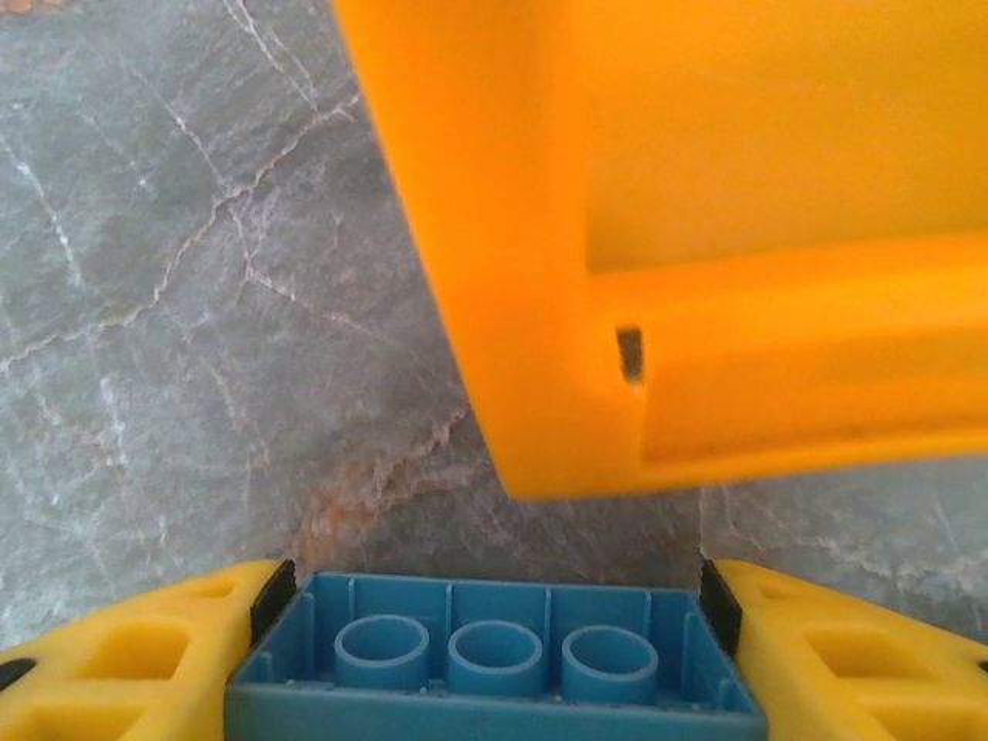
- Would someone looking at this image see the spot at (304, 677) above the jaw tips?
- no
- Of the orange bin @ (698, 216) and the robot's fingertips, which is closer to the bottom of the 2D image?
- the robot's fingertips
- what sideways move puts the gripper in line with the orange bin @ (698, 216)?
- 3.0 centimetres to the right
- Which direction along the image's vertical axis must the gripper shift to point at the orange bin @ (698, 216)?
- up
